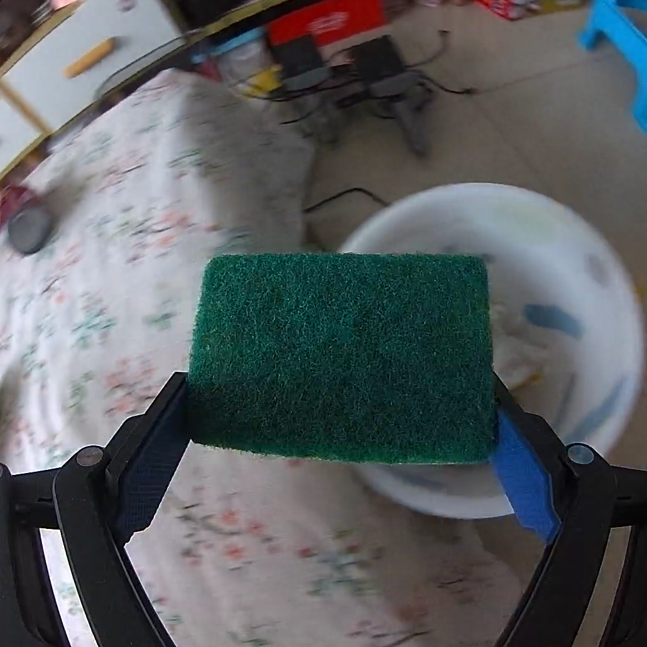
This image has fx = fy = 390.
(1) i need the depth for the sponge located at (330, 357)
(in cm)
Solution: 9.8 cm
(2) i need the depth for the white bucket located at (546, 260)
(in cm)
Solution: 23.5 cm
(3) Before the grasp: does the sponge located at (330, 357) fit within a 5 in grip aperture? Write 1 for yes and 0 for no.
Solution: 1
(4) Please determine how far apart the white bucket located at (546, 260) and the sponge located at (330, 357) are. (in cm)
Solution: 20.2 cm
